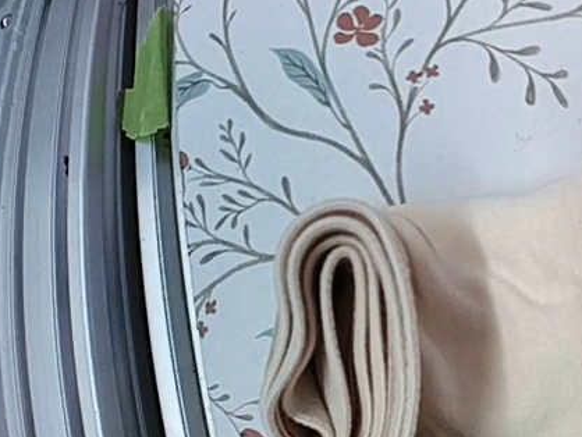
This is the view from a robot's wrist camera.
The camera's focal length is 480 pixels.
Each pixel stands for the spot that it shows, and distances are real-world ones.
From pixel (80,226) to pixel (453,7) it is 0.144 m.
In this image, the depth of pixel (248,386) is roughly 0.120 m.
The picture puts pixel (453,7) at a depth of 0.123 m.
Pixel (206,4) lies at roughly 0.164 m from the camera.
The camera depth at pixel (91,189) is 0.168 m.
